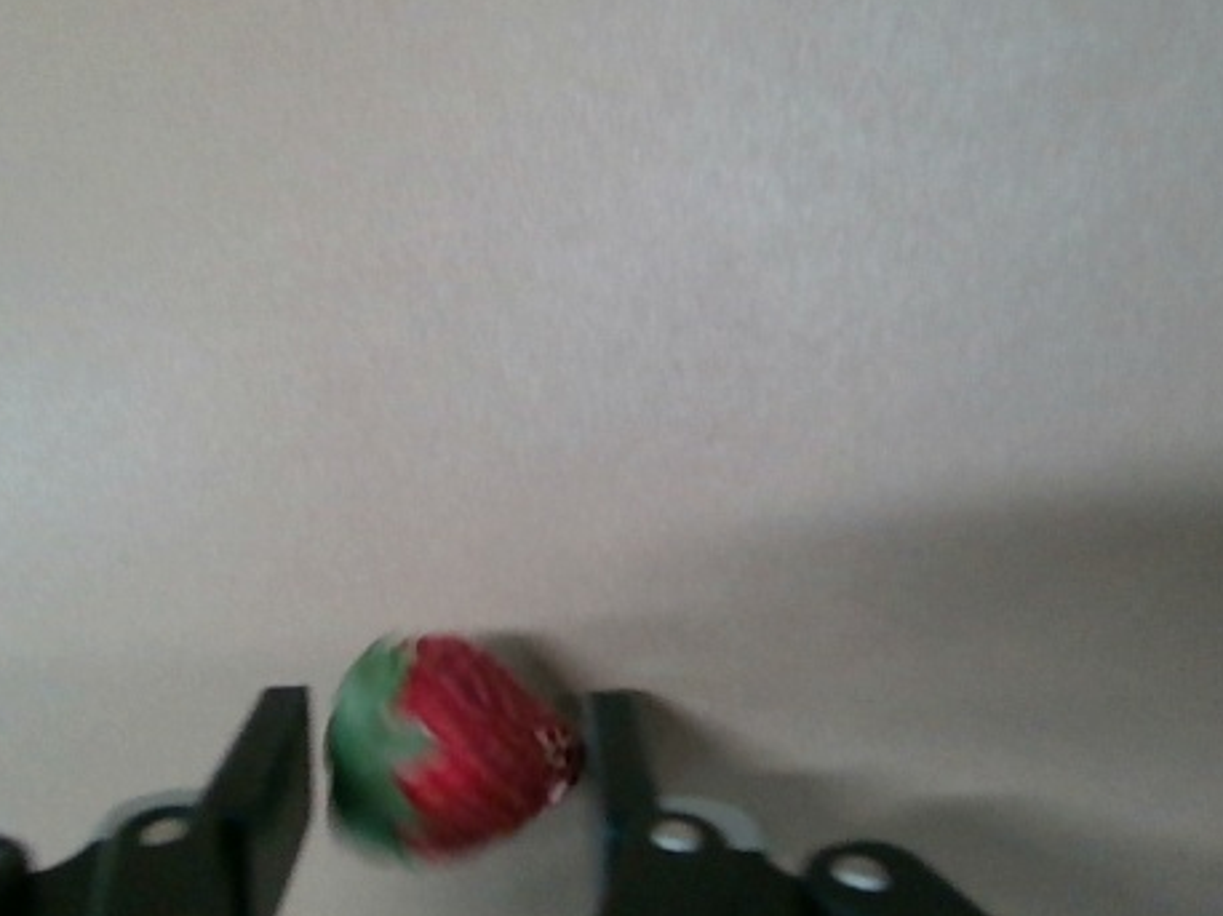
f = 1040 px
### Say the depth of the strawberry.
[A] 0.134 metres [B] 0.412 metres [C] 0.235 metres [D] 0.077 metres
A

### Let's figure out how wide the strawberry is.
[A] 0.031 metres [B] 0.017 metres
A

